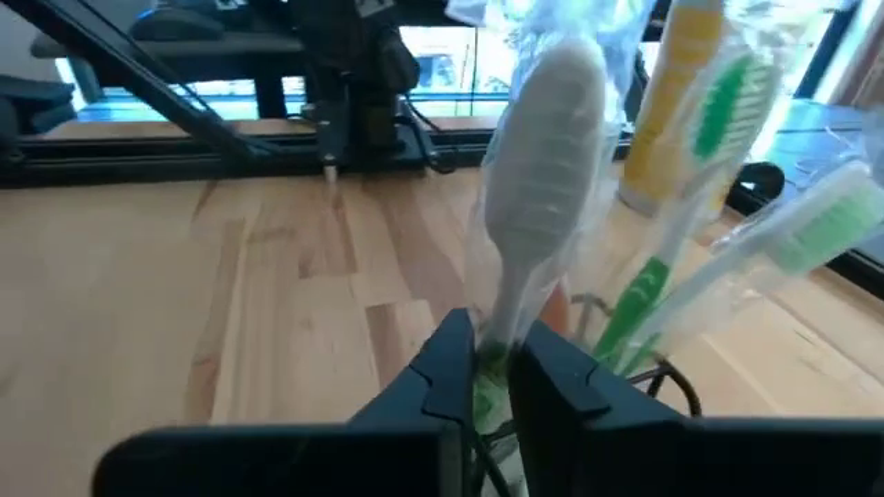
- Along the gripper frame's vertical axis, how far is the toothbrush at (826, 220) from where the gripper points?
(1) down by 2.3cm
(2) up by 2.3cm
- (2) up by 2.3cm
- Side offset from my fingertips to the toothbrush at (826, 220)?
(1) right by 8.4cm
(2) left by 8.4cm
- (1) right by 8.4cm
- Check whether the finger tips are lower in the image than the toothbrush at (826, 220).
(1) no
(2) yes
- (2) yes
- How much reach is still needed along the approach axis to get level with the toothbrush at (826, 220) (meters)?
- 0.011m
